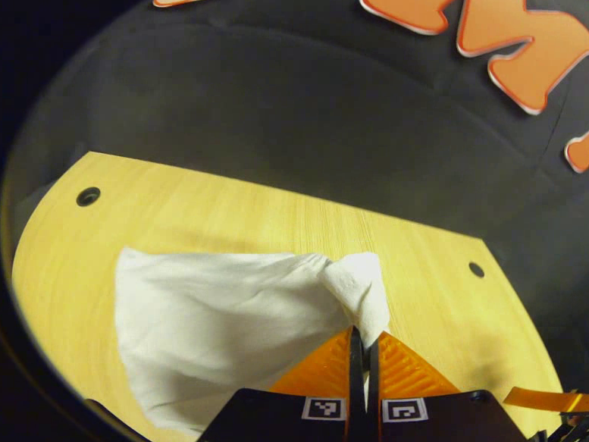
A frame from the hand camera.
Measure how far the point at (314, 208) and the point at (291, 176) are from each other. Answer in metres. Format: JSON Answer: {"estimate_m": 0.088}
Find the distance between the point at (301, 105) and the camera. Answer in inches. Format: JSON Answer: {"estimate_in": 12.0}
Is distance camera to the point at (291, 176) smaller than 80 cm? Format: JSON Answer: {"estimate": true}
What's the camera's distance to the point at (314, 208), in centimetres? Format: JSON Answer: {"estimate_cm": 47.1}
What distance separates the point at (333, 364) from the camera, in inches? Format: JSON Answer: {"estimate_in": 3.7}
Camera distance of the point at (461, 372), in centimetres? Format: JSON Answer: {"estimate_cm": 25.5}
